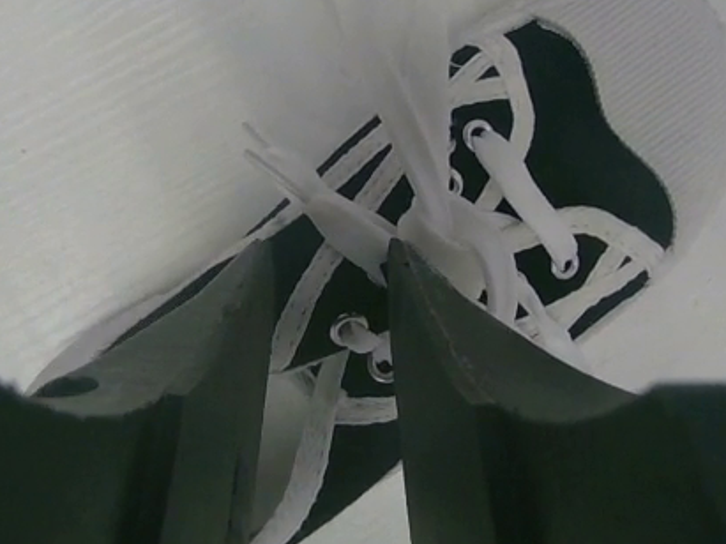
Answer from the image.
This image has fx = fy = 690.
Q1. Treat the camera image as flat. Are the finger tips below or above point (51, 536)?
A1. Above.

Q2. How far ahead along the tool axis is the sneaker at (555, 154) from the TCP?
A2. 3.8 centimeters.

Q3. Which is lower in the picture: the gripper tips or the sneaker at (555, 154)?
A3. The gripper tips.

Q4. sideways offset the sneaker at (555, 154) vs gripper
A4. Right: 5.9 centimeters.

